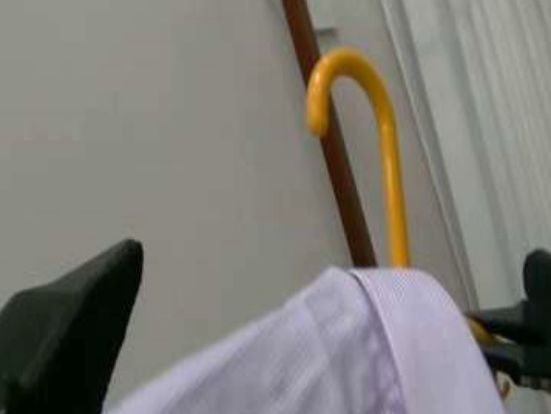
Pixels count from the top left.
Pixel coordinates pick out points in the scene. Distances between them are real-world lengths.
Question: Can you measure the spot at pixel 483,247 to the spot at pixel 307,246?
Answer: 23.3 inches

Question: Can you measure the spot at pixel 213,184 to the spot at pixel 537,226?
Answer: 33.1 inches

Question: Can you measure the spot at pixel 130,204 to the spot at pixel 141,158?
Answer: 2.6 inches

